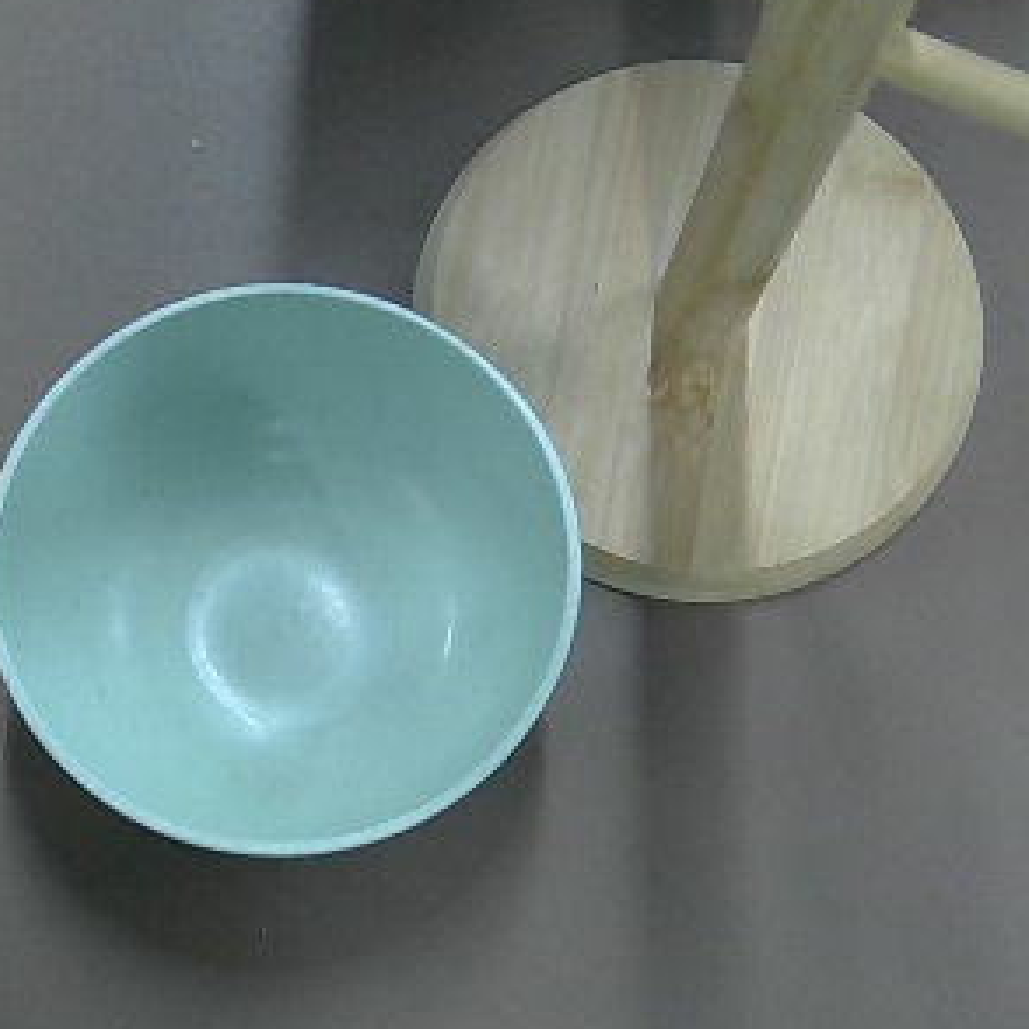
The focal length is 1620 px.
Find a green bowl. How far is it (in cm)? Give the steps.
Position in the image: (278, 565)
Opposite edges: (281, 288), (281, 852)
Size in pixels = 852 − 288 = 564 px
True size ≈ 13.2 cm
Distance = focal length × true size / size in pixels = 1620 × 13.2 / 564 = 37.9 cm
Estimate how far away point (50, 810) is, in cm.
40.9
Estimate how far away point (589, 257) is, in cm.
42.9
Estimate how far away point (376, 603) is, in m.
0.411
